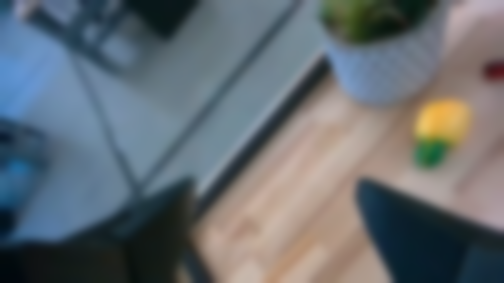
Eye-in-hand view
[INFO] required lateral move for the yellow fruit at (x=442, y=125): Right.
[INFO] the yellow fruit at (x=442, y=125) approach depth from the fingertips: 16.8 cm.
